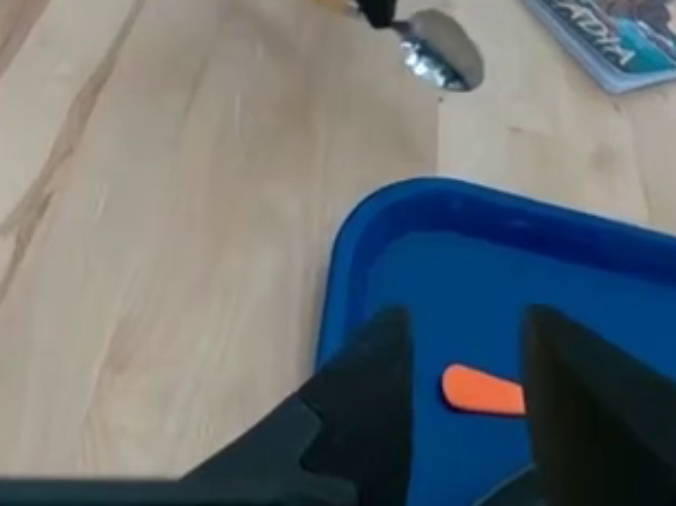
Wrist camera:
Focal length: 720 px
Relative to the camera, the spot at (611, 64) is deeper than the spot at (89, 130) by 5.2 inches.
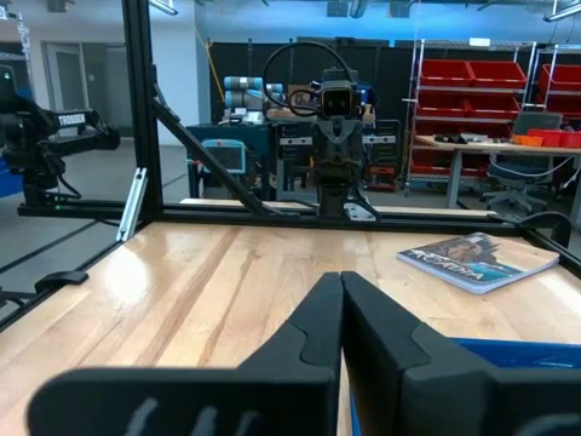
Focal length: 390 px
Relative to the camera, the spot at (107, 95) is deeper than the spot at (139, 245) by 170.0 inches.
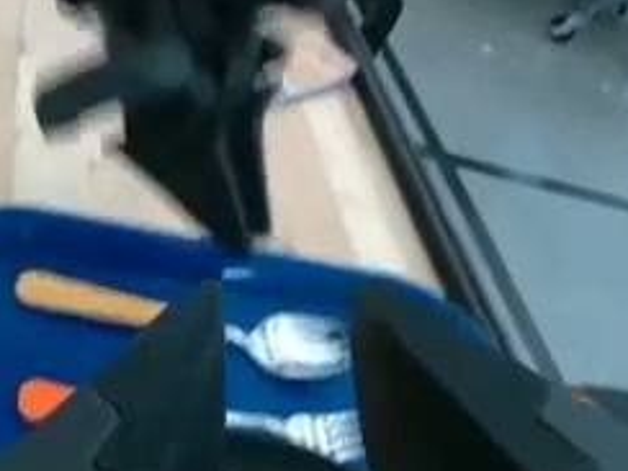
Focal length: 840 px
Relative to the camera, the spot at (595, 16) is deeper than the spot at (253, 281) by 143.1 inches.
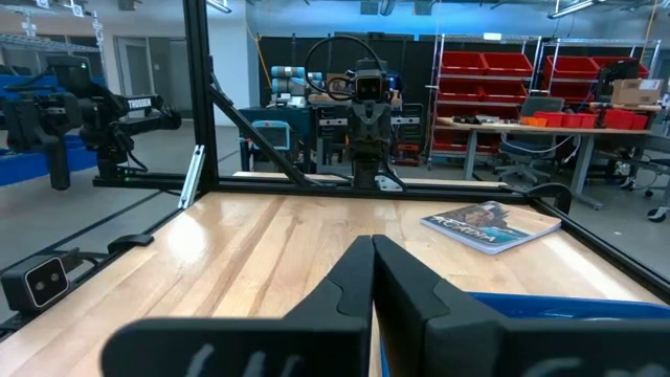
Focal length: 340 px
Relative to the camera, the spot at (526, 59) is deeper than the spot at (81, 352) by 136.2 inches.
